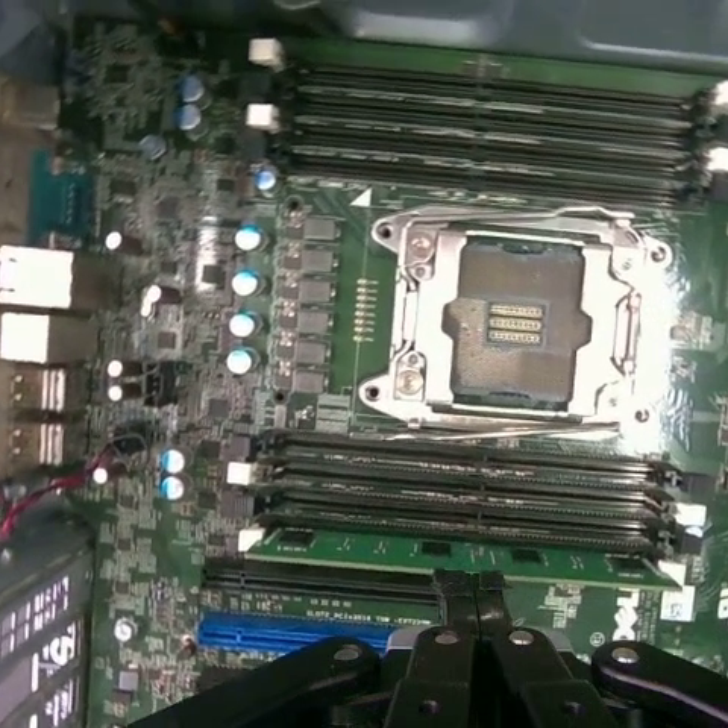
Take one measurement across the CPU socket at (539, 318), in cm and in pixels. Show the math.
Actual size ≈ 8.7 cm
Endpoints: (393, 318), (646, 318)
Apparent size = 646 − 393 = 253 px
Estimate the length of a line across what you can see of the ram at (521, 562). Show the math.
Actual size ≈ 13.3 cm
Endpoints: (257, 543), (669, 574)
Apparent size = √((669 − 257)² + (574 − 543)²) = 413 px
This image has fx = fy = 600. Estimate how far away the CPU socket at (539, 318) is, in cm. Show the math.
Depth = focal length × actual size / apparent size = 600 × 8.7 / 253 = 20.6 cm
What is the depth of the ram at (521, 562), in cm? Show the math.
Depth = focal length × actual size / apparent size = 600 × 13.3 / 413 = 19.3 cm
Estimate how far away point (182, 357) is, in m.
0.208
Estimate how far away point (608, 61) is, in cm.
20.0
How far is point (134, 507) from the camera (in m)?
0.211
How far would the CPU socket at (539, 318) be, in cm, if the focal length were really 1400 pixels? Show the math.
Depth = focal length × actual size / apparent size = 1400 × 8.7 / 253 = 48.1 cm
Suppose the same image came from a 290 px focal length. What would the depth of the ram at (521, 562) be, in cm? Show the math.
Depth = focal length × actual size / apparent size = 290 × 13.3 / 413 = 9.3 cm
